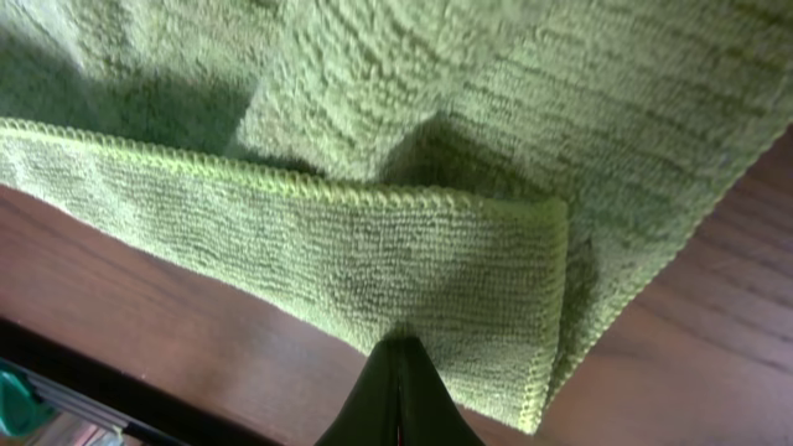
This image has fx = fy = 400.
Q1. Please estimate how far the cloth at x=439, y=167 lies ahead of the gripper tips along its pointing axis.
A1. The cloth at x=439, y=167: 1.8cm.

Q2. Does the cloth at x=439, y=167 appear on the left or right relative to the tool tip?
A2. Should be right.

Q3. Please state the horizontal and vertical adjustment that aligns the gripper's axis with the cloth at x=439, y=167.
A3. Shift 1.1cm right and 4.4cm up.

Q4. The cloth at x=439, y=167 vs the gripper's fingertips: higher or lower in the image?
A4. The cloth at x=439, y=167 is higher in the image.

